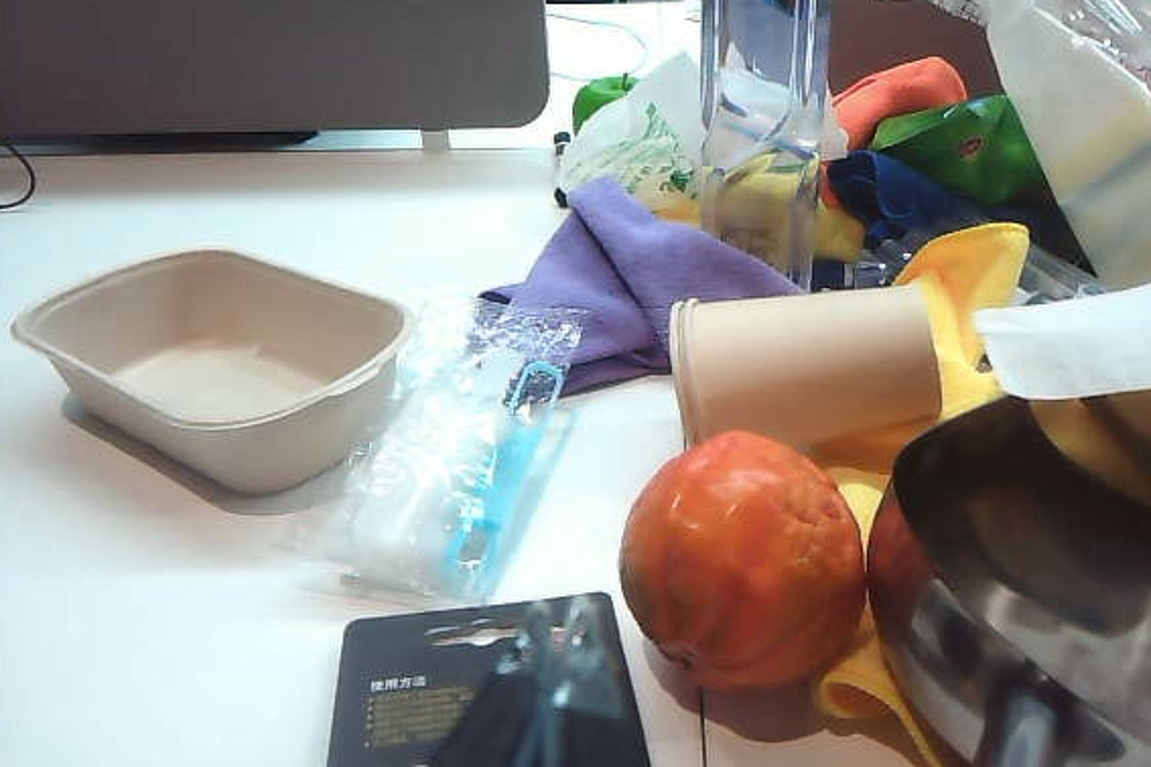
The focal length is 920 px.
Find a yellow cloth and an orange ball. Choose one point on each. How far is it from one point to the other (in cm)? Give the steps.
Yellow cloth: pixel (967, 270), depth ≈ 42.5 cm
Orange ball: pixel (741, 565), depth ≈ 25.4 cm
Gap in the image plane ≈ 14.6 cm
Depth gap = 42.5 - 25.4 = 17.1 cm
Distance = sqrt(gap in the image plane^2 + depth gap^2) = sqrt(14.6^2 + 17.1^2) = 22.5 cm
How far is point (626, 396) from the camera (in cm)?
44.1
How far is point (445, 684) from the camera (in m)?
0.286
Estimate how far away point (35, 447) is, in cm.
40.3
